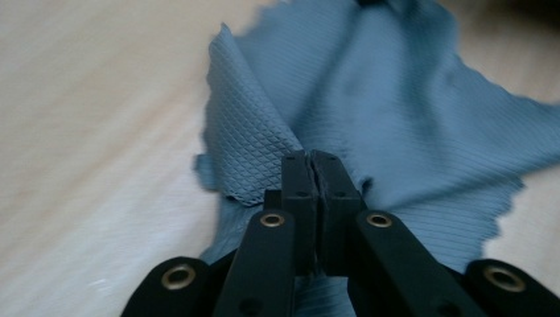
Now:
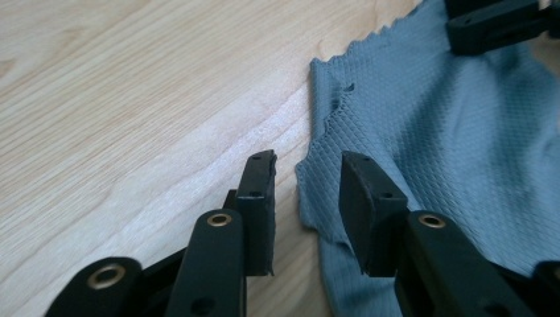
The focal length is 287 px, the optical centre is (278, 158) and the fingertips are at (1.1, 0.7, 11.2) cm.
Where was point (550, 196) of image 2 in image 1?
[455, 121]
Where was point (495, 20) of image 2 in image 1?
out of view
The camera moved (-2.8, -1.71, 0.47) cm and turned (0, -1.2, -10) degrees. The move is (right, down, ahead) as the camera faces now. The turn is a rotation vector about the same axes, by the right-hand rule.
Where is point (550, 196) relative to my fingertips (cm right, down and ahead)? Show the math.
In image 1: (455, 121)
Lens distortion: small
Without the rotation = (455, 121) rotated by (0, 1.2, 10) degrees = (467, 153)
Disparity in x = 467 - 550 = -83 px
Pixels from centre = 467 - 278 = 189 px
Depth = (focal length × move right - pixels from centre × move ahead) / disparity = (287 × (-2.8) - 189 × 0.47) / (-83) = (-803.6 - 88.83) / (-83) = -892.43 / (-83) = 10.8 cm
Right of the camera = (x - centre x) × depth / focal length = (550 - 278) × 10.8 / 287 = 10.2 cm
Down from the camera = (y - centre y) × depth / focal length = (196 - 158) × 10.8 / 287 = 1.4 cm
From the fingertips = (right, down, depth) - fingertips = (10.2, 1.4, 10.8) - (1.1, 0.7, 11.2) = (9.1, 0.7, -0.4) cm
Would the fingertips close on that exact spot? no
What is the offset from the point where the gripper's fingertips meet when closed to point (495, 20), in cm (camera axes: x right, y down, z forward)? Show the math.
In image 1: out of view, so can't triangulate
Depth by eye ≈ 14.5 cm
Right of the camera = (x - centre x) × depth / focal length = (495 - 278) × 14.5 / 287 = 11.0 cm
Down from the camera = (y - centre y) × depth / focal length = (20 - 158) × 14.5 / 287 = -7.0 cm
From the fingertips = (right, down, depth) - fingertips = (11.0, -7.0, 14.5) - (1.1, 0.7, 11.2) = (9.9, -7.7, 3.3) cm
Would the fingertips close on that exact spot? no
